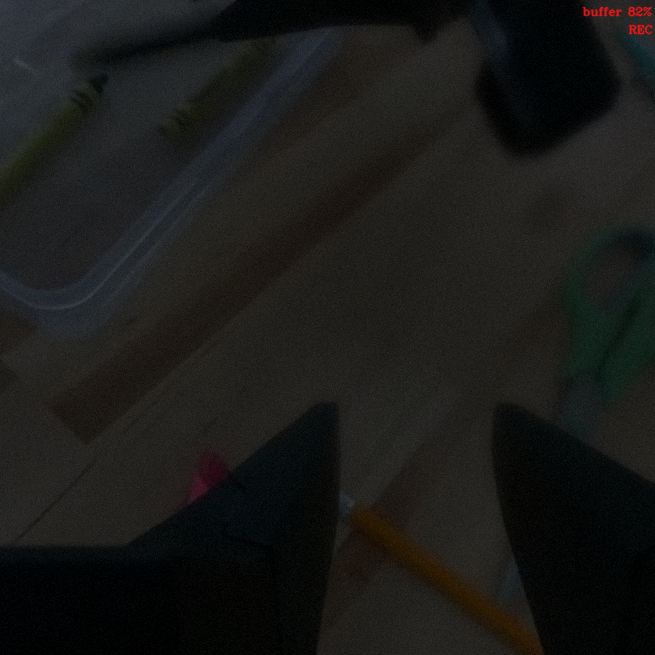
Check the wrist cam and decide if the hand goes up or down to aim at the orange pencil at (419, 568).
down
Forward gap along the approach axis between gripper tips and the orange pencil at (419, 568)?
0.07 m
